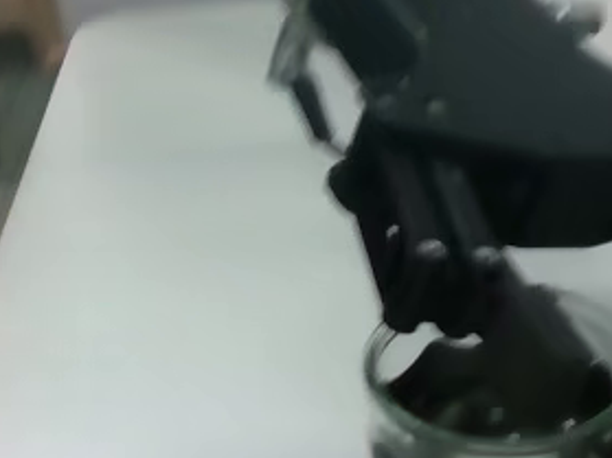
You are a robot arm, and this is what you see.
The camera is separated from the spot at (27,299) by 48.3 cm.
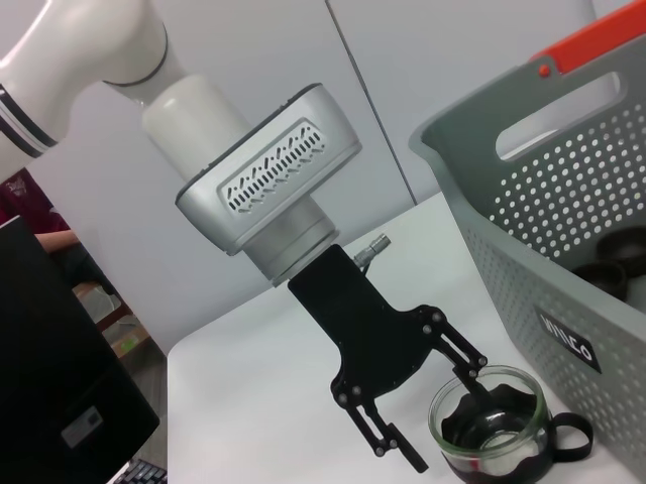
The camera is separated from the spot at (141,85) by 39.6 cm.
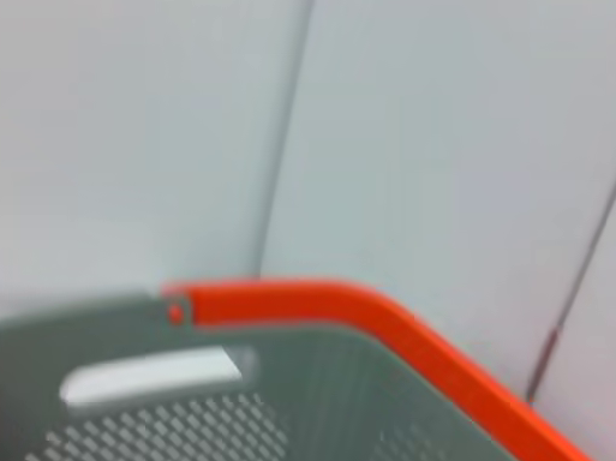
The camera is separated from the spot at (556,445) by 34.5 cm.
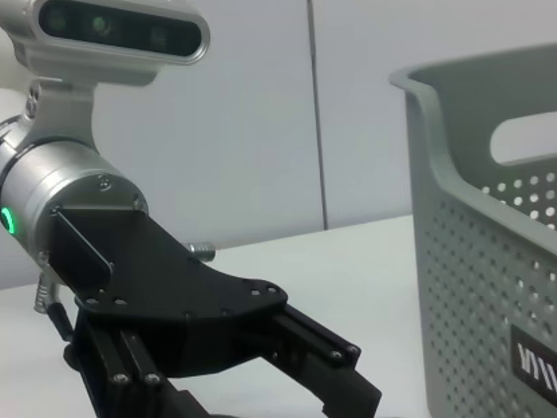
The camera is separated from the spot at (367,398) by 30.3 cm.
